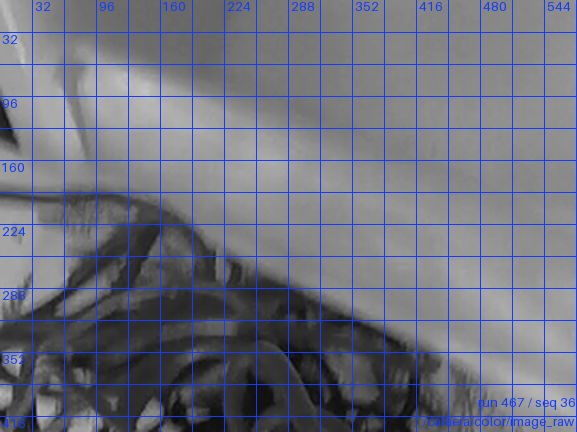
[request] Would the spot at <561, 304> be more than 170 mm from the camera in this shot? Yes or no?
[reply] no
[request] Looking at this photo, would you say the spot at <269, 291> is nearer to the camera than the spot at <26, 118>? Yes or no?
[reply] no
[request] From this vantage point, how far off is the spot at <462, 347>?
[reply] ~120 mm
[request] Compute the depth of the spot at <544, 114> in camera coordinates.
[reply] ~149 mm
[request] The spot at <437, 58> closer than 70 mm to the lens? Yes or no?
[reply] no
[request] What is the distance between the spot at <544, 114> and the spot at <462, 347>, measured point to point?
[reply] ~51 mm
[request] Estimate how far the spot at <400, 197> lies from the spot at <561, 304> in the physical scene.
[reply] ~26 mm
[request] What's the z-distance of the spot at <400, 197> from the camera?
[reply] ~115 mm
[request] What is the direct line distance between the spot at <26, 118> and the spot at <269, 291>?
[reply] ~54 mm
